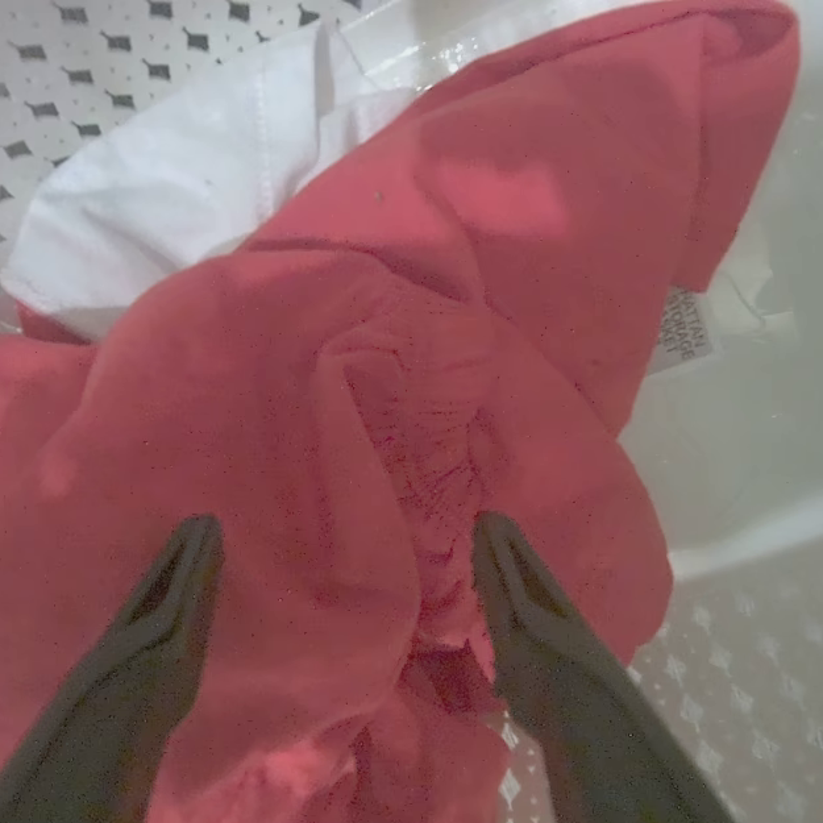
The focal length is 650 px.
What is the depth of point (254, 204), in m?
0.170
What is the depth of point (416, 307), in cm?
12.5
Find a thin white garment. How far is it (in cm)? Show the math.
Location: (169, 188)
Opposite edges: (13, 296), (355, 60)
Size in pixels = √((355 − 13)² + (296 − 60)²) = 416 px
Physical size ≈ 10.3 cm
Depth = focal length × physical size / size in pixels = 650 × 10.3 / 416 = 16.1 cm
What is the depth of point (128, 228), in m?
0.165
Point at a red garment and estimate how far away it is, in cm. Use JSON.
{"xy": [451, 287], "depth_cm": 13.2}
